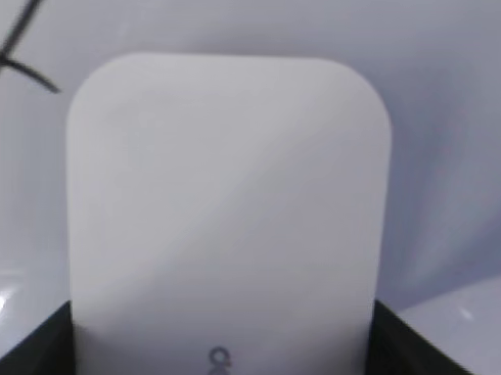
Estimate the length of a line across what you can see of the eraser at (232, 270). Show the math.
Actual size ~ 6.2 cm
Endpoints: (71, 270), (377, 270)
Apparent size = 377 - 71 = 306 px
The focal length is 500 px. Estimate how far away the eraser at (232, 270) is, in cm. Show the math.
Distance from the camera = focal length * actual size / apparent size = 500 * 6.2 / 306 = 10.1 cm
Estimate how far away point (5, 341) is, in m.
0.147
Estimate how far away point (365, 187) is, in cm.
9.8
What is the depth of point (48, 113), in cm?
12.4
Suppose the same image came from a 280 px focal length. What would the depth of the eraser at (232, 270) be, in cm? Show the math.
Distance from the camera = focal length * actual size / apparent size = 280 * 6.2 / 306 = 5.7 cm
